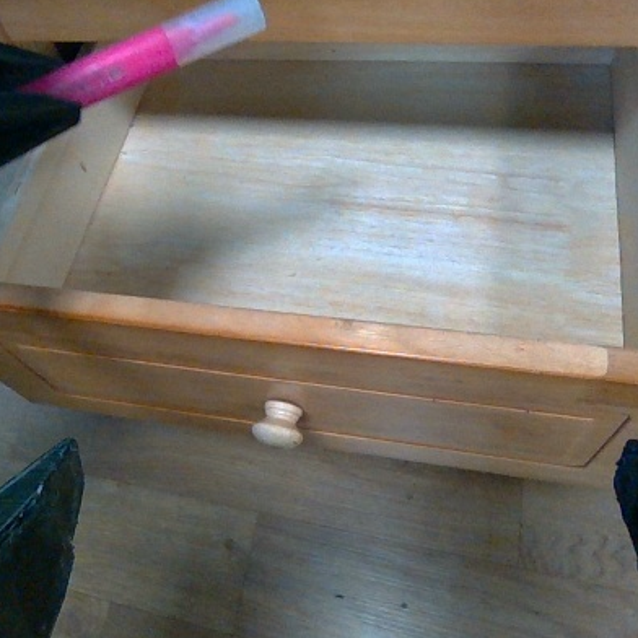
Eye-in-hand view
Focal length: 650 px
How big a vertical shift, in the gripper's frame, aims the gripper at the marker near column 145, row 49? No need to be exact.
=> According to the wrist camera, the marker near column 145, row 49 sits relative to the claw's center line at 0.04 meters up.
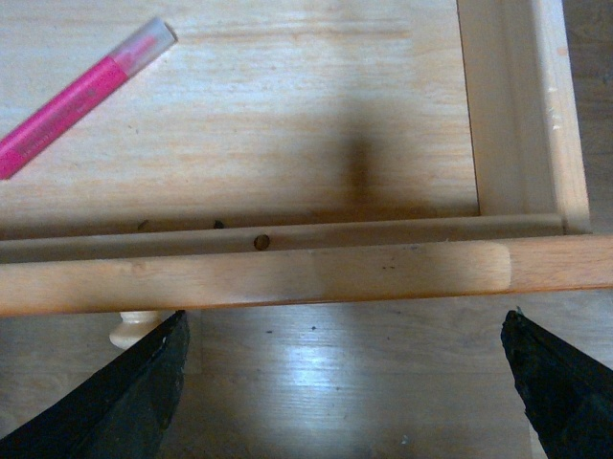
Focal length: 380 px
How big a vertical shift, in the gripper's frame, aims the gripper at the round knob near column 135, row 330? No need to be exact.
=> According to the wrist camera, the round knob near column 135, row 330 sits relative to the claw's center line at 0.05 meters down.
